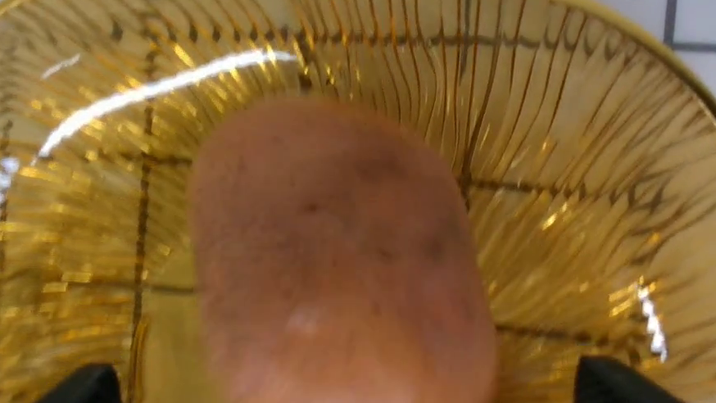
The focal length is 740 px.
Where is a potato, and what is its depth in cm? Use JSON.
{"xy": [348, 333], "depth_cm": 15.9}
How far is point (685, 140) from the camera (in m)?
0.175
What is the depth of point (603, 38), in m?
0.171
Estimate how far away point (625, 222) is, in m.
0.194
